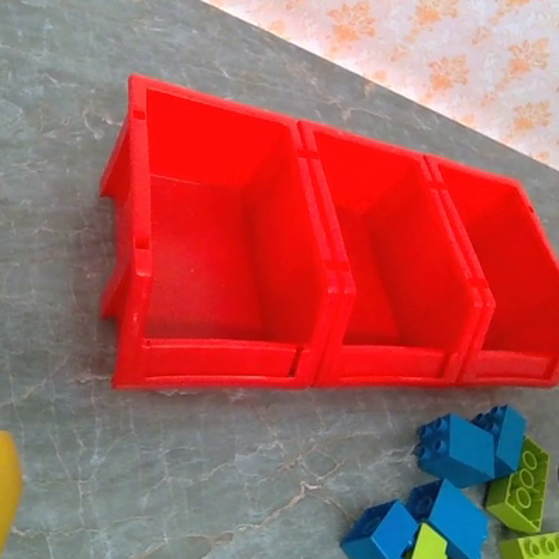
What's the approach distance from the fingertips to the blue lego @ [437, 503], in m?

0.166 m.

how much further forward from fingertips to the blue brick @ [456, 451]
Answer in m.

0.201 m.

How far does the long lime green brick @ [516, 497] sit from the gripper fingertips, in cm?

35.4 cm.

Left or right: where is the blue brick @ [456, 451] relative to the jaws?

Right.

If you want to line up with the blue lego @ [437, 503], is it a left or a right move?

Right.

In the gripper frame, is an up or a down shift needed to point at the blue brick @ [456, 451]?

Down.

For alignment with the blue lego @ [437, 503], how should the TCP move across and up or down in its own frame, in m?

0.092 m right, then 0.210 m down.

